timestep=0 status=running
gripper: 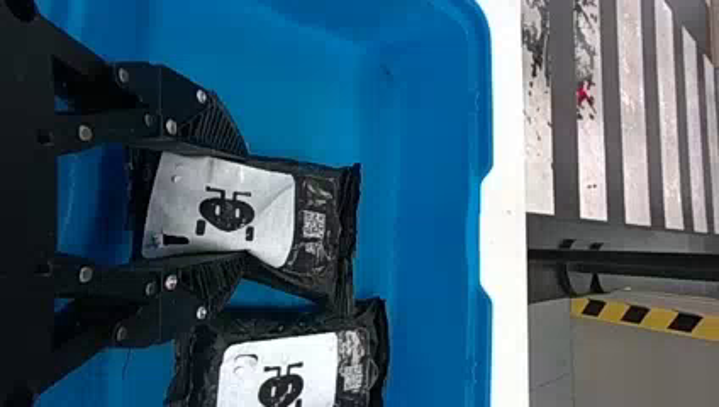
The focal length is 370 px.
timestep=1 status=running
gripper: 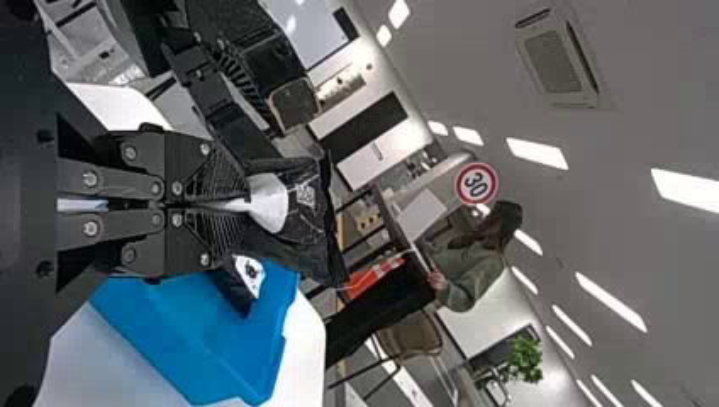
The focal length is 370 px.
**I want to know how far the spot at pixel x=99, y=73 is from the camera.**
~69.0 inches

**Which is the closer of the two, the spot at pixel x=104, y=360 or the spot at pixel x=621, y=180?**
The spot at pixel x=104, y=360

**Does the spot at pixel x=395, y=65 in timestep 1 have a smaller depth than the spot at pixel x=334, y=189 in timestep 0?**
No

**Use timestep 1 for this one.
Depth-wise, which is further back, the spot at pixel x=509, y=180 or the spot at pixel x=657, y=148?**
The spot at pixel x=509, y=180

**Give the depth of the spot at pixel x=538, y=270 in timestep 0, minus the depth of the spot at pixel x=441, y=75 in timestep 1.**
-132.0 inches

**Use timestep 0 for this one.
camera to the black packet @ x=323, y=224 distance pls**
~7.8 inches

